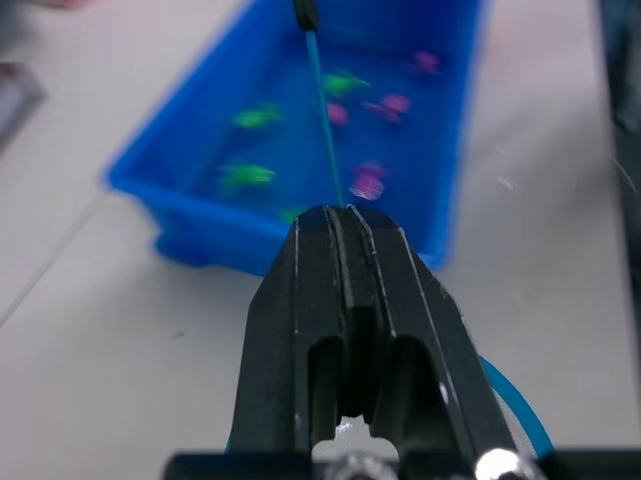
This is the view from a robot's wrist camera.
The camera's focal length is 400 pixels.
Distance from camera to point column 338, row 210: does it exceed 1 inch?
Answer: Yes.
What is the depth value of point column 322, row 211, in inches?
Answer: It's roughly 3.0 inches from the lens.
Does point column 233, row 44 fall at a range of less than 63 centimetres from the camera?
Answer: Yes.
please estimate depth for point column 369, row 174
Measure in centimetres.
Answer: The camera is 29.5 centimetres from point column 369, row 174.
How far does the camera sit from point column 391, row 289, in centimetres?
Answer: Somewhere near 6.2 centimetres.
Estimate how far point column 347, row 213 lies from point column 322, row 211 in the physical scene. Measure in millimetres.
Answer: Around 5 millimetres.
